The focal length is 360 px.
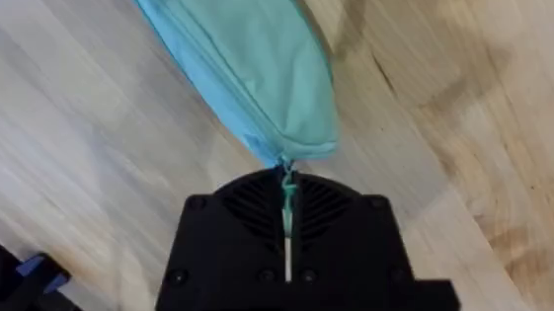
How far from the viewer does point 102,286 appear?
1.405 feet

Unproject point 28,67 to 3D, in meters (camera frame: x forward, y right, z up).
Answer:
(0.299, -0.204, 0.072)

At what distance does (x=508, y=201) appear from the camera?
29.2cm

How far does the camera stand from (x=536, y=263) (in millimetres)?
317

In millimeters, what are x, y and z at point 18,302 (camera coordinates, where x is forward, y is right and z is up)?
(379, -265, -151)

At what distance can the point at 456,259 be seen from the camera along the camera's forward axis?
1.077 feet

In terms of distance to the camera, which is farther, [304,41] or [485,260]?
[485,260]

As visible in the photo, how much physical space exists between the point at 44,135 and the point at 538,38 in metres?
0.40

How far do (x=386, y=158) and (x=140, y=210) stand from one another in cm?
23.8

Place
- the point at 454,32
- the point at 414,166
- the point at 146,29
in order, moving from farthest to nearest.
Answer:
the point at 414,166, the point at 146,29, the point at 454,32

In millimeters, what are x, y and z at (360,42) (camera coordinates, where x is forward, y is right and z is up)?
(248, 58, 78)

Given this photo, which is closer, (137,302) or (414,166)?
(414,166)

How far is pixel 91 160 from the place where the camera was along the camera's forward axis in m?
0.34

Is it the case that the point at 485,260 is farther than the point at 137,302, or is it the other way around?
the point at 137,302

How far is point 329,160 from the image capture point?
29.7 centimetres

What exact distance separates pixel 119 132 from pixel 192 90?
0.270 feet

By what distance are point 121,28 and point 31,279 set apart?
30.2 centimetres

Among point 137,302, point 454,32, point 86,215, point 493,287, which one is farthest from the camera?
point 137,302

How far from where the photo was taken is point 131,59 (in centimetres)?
28.1

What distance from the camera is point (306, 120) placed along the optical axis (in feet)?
0.71

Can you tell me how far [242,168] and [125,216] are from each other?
14.0 centimetres

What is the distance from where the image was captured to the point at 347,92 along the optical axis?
10.51 inches

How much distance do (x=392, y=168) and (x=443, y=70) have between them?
0.09 meters
